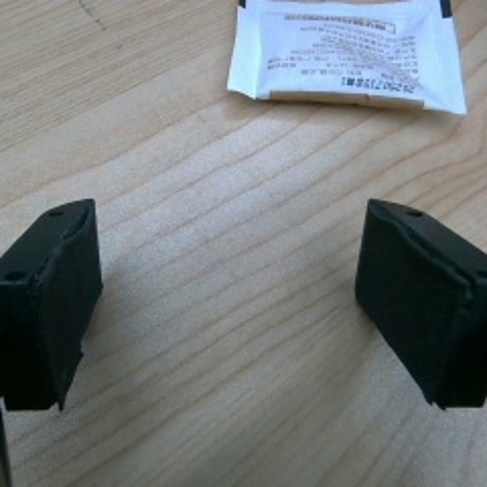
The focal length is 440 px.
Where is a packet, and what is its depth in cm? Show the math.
Location: (343, 49)
Edge pixels: (235, 40), (459, 58)
Apparent size = sqrt((459 - 235)**2 + (58 - 40)**2) = 225 px
Actual size ~ 6.7 cm
Distance from the camera = focal length * actual size / apparent size = 440 * 6.7 / 225 = 13.1 cm
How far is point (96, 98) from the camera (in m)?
0.13
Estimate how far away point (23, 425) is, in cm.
9.0
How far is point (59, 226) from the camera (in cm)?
7.9
